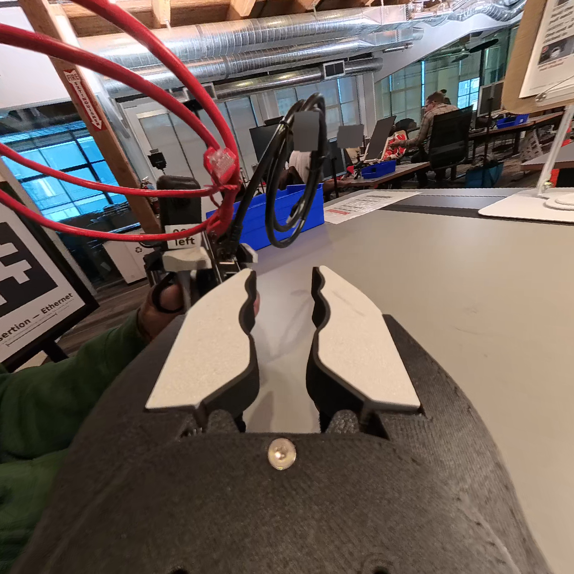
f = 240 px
1. Checking: how far is the surface at (564, 208) from my camera right now? Report lengths in m.
0.37 metres.
2. What distance is the blocky black-and-white marker near (23, 278) from the camera at? Report lengths in m.
0.49 metres.
3. Need depth of the surface at (37, 8) from the camera. Report lengths in m.
1.90 metres.
4. The surface at (317, 239) closer than the surface at (410, 5)?
Yes.
